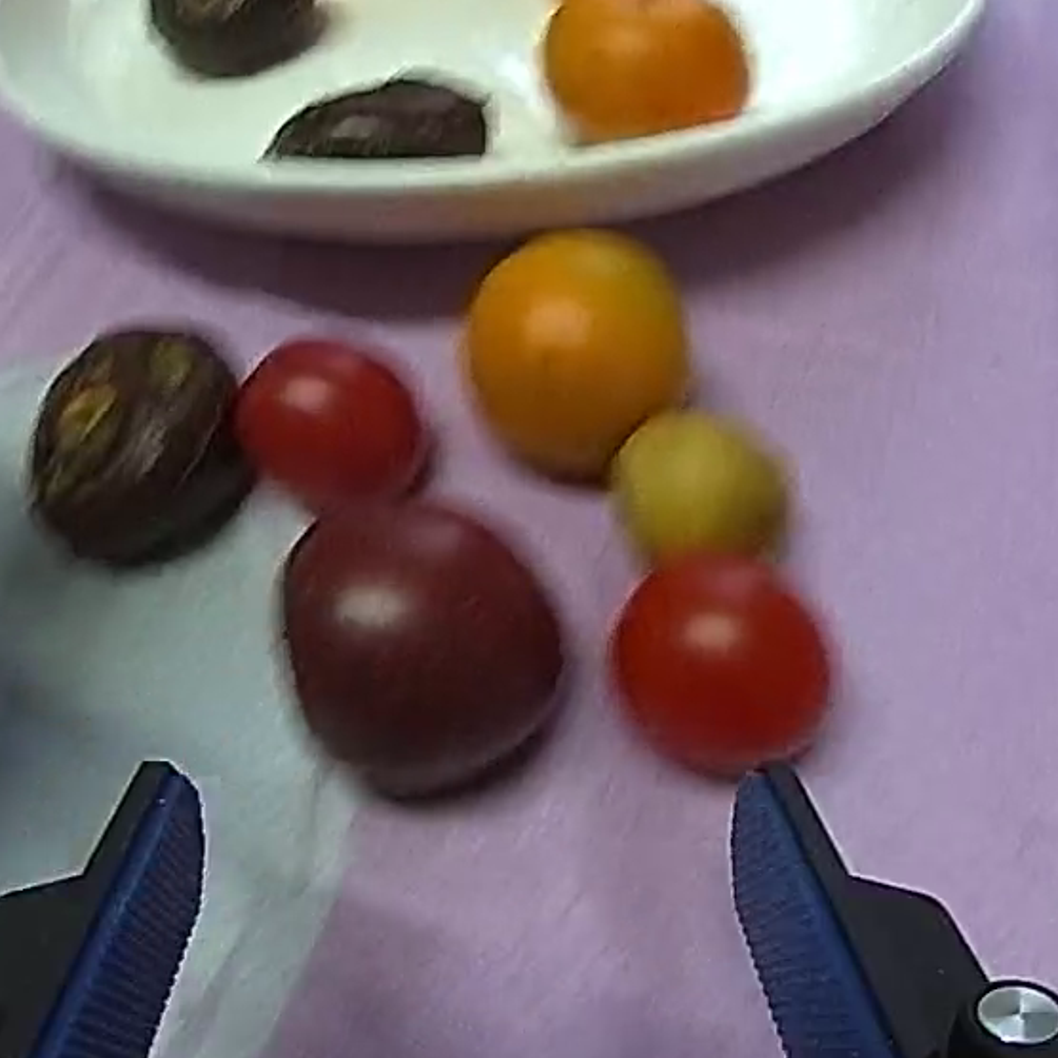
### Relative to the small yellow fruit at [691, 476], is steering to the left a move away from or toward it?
Away from.

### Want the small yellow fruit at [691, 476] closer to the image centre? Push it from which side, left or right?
Right.

